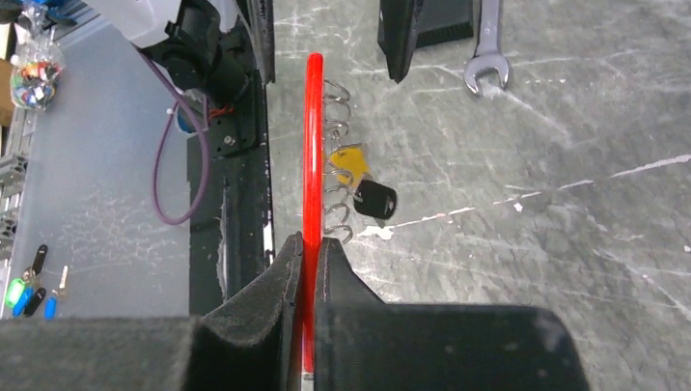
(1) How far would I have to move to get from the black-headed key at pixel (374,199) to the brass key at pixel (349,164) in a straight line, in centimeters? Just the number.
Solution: 5.4
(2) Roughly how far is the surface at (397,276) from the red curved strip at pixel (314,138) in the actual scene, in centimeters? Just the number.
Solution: 27.8
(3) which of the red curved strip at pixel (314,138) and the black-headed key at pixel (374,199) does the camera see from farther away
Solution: black-headed key
